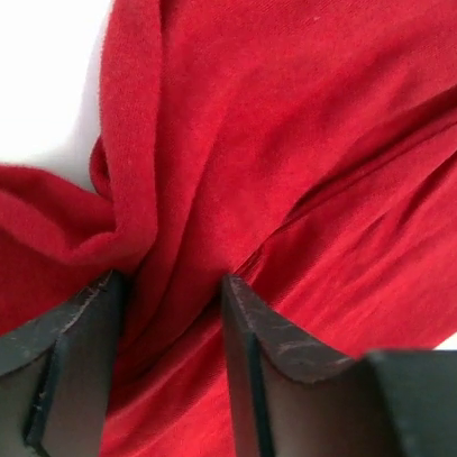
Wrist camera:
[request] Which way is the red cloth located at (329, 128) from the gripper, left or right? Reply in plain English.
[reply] I'm going with right.
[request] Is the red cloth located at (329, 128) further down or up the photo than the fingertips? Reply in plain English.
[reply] In the photo, the red cloth located at (329, 128) appears further up.
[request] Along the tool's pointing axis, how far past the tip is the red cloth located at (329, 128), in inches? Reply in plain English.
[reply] Roughly 1.4 in.
